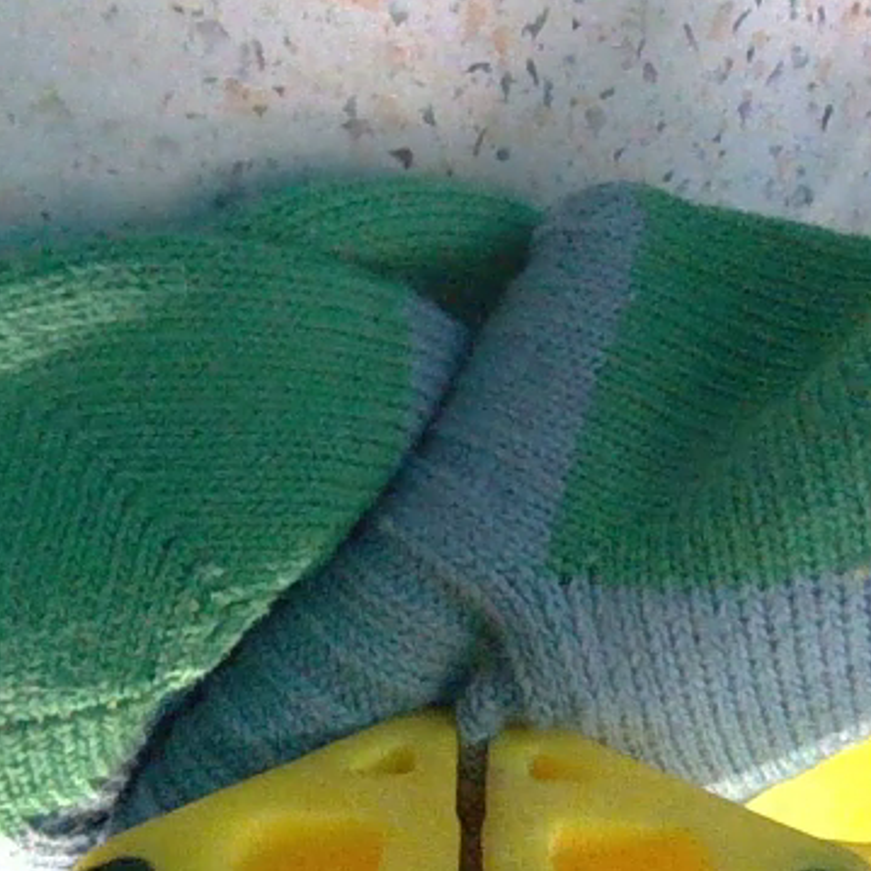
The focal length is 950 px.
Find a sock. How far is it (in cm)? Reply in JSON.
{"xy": [716, 515], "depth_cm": 7.8}
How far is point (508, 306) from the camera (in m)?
0.10
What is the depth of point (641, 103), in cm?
11.7
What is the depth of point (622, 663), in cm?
7.8
